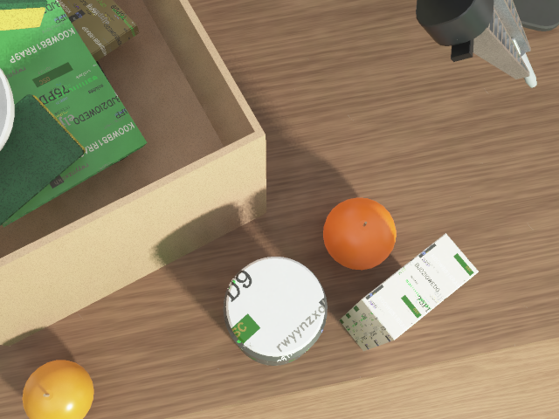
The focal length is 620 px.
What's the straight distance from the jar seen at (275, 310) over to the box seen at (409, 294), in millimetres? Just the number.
108

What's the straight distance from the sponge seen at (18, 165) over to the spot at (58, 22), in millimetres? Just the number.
155

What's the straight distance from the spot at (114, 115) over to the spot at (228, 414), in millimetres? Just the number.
947

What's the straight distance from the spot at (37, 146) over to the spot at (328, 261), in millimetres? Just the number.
313

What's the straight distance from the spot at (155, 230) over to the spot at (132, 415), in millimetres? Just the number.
209

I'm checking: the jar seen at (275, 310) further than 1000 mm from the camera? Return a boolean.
false

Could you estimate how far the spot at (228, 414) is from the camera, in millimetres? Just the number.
1391

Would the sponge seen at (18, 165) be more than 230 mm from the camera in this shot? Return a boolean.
true

